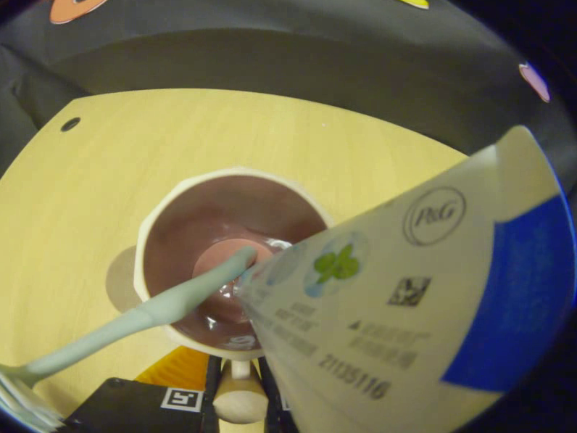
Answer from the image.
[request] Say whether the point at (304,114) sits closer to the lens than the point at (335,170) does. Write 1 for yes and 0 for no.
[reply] 0
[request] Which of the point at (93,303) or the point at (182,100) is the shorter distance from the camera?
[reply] the point at (93,303)
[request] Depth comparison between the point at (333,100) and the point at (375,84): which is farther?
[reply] the point at (333,100)
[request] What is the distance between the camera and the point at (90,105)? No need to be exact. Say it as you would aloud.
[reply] thirty-four centimetres
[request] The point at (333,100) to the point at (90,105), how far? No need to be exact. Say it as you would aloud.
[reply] fifty-six centimetres
